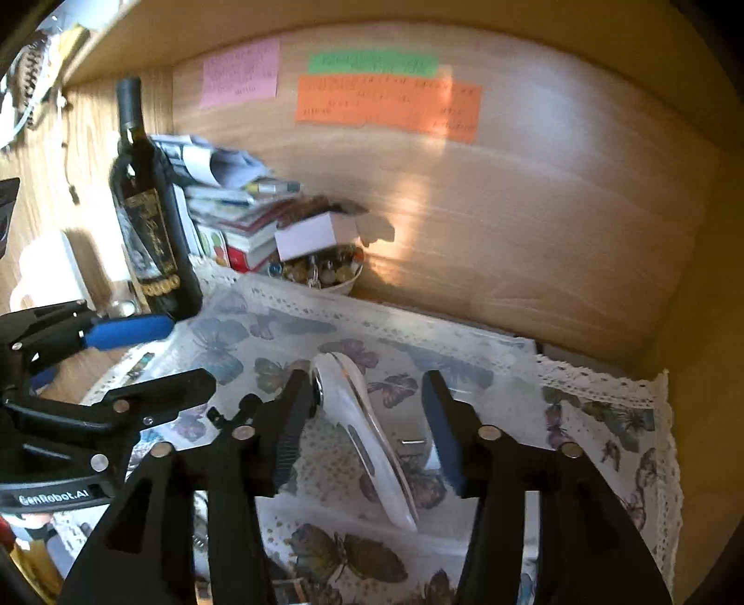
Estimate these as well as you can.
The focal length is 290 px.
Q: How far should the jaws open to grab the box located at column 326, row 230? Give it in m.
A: Roughly 0.034 meters
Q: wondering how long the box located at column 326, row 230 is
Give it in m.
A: Roughly 0.092 meters
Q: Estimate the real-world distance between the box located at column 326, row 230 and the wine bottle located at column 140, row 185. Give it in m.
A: Roughly 0.197 meters
